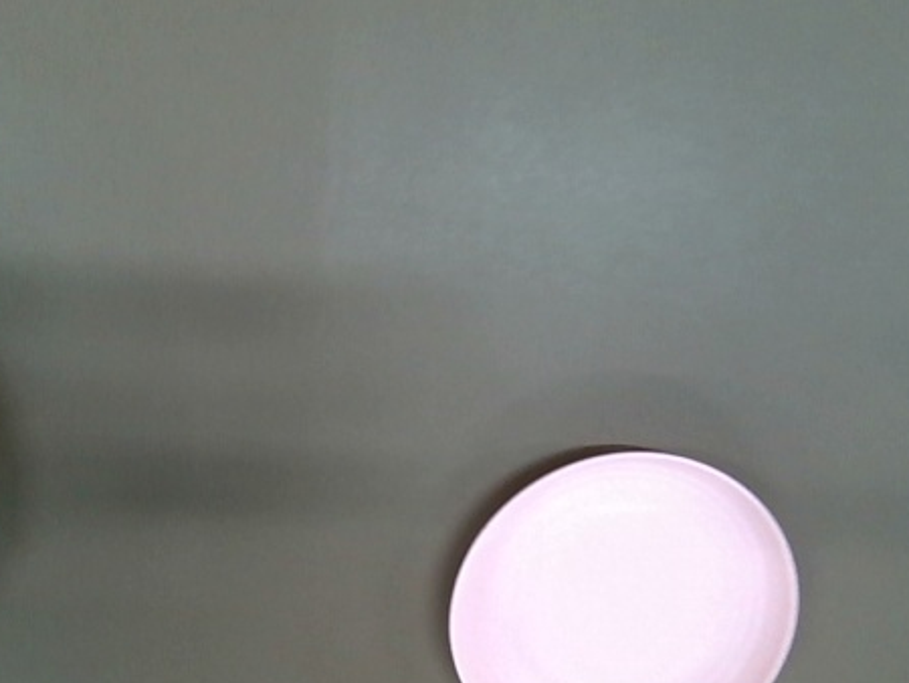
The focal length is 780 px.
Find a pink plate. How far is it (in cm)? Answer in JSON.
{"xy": [627, 591], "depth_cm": 45.6}
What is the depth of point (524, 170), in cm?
39.8
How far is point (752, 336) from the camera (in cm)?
42.5
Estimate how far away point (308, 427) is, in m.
0.429
